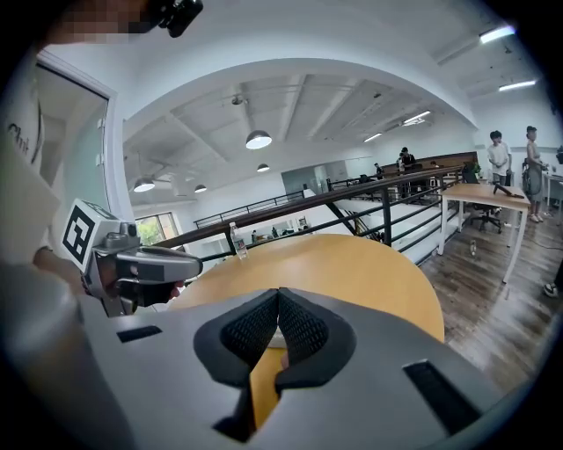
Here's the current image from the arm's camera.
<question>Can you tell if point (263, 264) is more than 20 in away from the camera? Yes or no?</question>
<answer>Yes</answer>
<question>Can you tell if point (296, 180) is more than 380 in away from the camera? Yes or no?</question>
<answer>No</answer>
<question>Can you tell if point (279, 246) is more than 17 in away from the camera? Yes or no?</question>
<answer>Yes</answer>
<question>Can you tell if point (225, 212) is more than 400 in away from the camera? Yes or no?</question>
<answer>No</answer>
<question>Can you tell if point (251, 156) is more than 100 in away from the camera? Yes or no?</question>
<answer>Yes</answer>
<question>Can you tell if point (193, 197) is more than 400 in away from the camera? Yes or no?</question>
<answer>No</answer>
